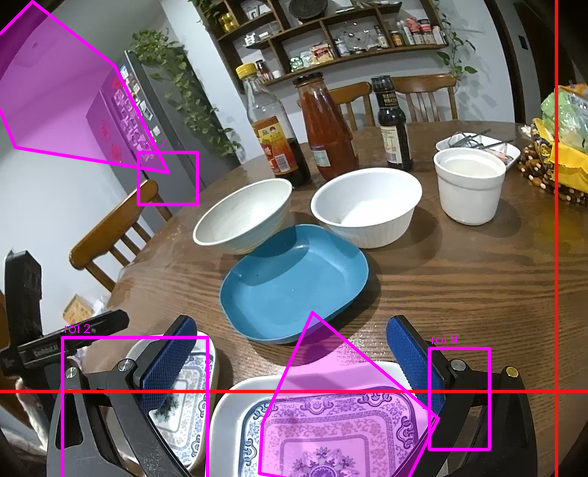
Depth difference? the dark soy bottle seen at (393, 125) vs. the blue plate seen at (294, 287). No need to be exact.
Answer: about 50 millimeters
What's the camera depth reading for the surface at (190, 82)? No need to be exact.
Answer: about 1054 millimeters
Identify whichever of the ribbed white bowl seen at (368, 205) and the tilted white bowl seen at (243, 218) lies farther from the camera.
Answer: the tilted white bowl
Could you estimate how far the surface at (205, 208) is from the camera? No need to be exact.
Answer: about 527 millimeters
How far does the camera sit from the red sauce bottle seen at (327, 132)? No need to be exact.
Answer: about 305 millimeters
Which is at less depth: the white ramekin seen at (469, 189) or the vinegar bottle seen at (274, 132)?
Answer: the white ramekin
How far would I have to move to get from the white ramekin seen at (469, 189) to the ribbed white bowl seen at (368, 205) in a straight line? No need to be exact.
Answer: about 130 millimeters
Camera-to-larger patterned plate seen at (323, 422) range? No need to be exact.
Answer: about 116 millimeters
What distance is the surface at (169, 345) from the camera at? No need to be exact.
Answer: about 79 millimeters
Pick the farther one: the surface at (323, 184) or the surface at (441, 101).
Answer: the surface at (441, 101)
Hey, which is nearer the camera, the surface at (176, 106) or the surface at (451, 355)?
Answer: the surface at (451, 355)
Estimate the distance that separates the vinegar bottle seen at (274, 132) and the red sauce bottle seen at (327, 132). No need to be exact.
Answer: about 87 millimeters
